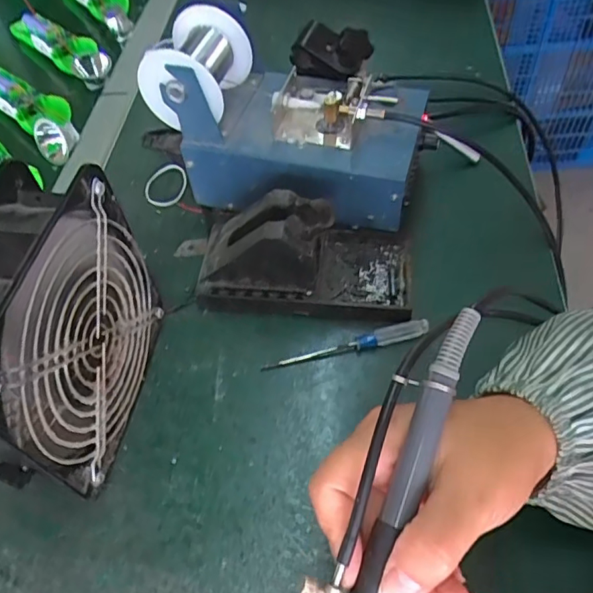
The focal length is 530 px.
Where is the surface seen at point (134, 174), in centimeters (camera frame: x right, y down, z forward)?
(-15.3, -11.5, 49.6)

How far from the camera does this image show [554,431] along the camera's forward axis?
0.788 ft

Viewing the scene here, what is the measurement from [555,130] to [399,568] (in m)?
1.516

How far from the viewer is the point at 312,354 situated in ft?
1.213

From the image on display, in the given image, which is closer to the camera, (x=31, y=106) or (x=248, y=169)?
(x=248, y=169)

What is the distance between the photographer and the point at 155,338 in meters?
0.385

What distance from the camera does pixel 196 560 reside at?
29.8 centimetres

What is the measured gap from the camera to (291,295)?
1.277 ft

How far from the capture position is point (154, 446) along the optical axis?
0.339 metres

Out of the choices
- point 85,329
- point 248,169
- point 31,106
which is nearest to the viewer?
point 85,329

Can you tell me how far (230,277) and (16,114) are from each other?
1.150 ft

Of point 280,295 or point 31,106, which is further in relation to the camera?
point 31,106

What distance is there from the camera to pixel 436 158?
469 millimetres

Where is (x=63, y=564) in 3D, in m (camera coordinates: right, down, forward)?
(-0.135, 0.155, 0.300)

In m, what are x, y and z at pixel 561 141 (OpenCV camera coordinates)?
(0.735, -0.430, 1.477)

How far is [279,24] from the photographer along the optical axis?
2.606 ft

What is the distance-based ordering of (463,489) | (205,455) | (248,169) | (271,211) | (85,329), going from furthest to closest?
(248,169)
(271,211)
(205,455)
(85,329)
(463,489)

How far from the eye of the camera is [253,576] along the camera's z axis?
0.957 feet

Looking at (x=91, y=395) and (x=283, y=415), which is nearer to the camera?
(x=91, y=395)

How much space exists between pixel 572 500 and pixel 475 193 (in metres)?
0.299

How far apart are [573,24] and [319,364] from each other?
1186 millimetres

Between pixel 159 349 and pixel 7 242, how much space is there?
0.497ft

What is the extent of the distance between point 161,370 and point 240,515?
0.117 meters
